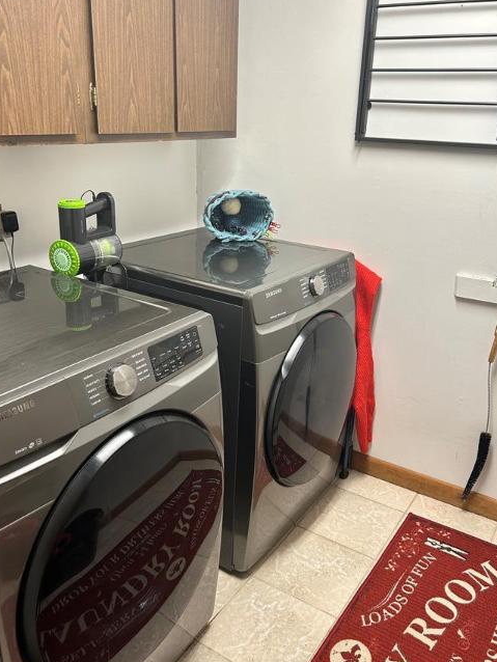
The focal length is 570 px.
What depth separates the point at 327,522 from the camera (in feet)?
6.71

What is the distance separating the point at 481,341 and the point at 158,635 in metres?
1.36

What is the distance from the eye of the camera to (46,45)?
129cm

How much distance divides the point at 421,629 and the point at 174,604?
29.8 inches

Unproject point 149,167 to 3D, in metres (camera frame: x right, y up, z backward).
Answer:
(-0.37, 0.62, -2.12)

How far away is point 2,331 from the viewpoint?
1.19 m

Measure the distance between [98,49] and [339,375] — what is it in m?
1.20

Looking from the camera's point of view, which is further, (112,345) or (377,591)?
(377,591)

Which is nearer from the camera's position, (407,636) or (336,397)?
(407,636)

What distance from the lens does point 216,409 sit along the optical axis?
1.31 m

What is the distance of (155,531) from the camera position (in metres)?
1.16

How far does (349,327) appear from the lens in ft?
6.29

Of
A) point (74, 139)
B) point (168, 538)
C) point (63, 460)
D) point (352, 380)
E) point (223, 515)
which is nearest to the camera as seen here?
point (63, 460)

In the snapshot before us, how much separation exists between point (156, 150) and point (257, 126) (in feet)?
1.31

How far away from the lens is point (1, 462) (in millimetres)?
865

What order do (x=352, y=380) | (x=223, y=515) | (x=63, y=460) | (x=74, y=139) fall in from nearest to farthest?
(x=63, y=460) < (x=74, y=139) < (x=223, y=515) < (x=352, y=380)

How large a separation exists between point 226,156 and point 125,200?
471 millimetres

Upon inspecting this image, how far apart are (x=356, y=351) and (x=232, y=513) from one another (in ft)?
2.37

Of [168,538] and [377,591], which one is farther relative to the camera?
[377,591]

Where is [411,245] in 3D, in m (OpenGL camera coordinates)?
(0.57, 0.30, -1.98)

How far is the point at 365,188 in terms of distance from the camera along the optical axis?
6.60 ft

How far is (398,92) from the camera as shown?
186cm

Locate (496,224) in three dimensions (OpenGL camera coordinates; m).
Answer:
(0.79, 0.34, -1.82)
